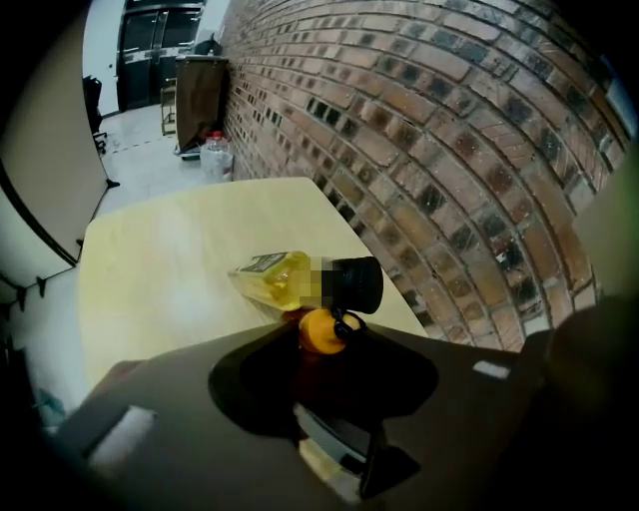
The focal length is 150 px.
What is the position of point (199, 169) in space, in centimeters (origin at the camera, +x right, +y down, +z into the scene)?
(-128.1, -85.1, 120.6)

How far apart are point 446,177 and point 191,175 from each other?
1.90m

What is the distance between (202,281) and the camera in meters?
0.20

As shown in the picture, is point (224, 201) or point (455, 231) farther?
point (224, 201)

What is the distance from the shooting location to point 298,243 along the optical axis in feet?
1.02

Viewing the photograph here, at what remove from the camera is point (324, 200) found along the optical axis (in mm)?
438

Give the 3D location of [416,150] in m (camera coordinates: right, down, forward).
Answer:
(0.186, -0.196, 0.234)

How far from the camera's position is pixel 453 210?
8.79 inches

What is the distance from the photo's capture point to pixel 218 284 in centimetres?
20.4

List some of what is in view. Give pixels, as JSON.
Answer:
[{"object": "bottle", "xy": [283, 279]}, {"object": "table", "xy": [170, 249]}]

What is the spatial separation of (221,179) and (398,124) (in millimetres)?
1388

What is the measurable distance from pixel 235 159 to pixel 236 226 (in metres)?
1.19

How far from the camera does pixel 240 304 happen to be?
0.20m

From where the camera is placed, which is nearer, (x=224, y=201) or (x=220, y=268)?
(x=220, y=268)

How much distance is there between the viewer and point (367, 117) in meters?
0.27

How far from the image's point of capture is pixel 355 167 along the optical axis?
0.35 metres

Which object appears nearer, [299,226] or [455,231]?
[455,231]

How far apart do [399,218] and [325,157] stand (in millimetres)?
276
